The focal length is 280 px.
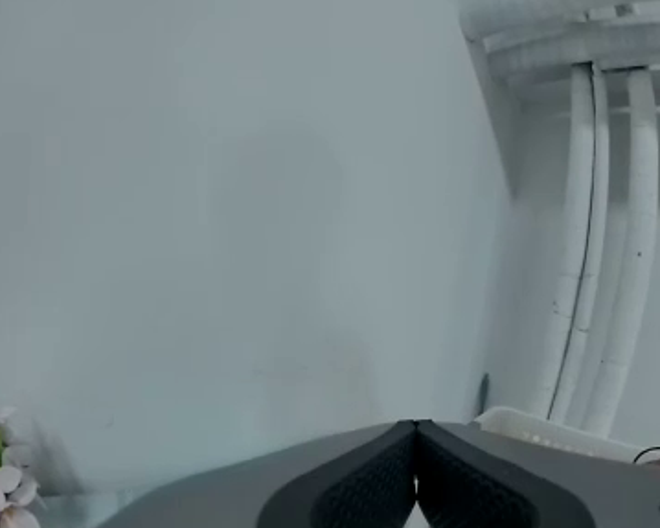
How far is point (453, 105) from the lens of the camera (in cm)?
69.9

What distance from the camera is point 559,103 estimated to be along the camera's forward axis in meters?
0.81

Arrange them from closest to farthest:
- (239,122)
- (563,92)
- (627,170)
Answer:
(239,122)
(627,170)
(563,92)

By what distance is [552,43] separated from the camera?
0.58m

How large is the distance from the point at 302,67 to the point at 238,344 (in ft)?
1.59

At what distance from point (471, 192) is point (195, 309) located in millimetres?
786

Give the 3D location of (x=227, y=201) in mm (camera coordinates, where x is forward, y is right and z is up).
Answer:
(424, -155, 93)

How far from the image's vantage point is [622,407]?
513mm

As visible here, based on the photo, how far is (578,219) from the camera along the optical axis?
22.99 inches

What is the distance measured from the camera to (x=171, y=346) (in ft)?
1.28

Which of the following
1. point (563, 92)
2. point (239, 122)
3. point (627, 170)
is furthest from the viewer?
point (563, 92)

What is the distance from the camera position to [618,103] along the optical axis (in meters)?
0.58

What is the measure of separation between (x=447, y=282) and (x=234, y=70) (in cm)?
69.8

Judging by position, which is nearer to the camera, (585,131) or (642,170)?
(642,170)

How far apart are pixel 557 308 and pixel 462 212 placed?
0.41 meters

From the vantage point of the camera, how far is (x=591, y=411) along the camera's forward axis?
479 millimetres

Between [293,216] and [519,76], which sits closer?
[293,216]

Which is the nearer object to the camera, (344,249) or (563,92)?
(344,249)

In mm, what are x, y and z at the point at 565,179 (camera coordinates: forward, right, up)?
(789, 864, 351)

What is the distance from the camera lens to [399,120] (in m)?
0.60

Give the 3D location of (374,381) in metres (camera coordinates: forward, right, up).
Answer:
(0.623, 0.095, -0.281)

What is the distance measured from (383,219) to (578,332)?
63.2cm

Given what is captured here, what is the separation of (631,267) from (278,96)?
0.90 metres
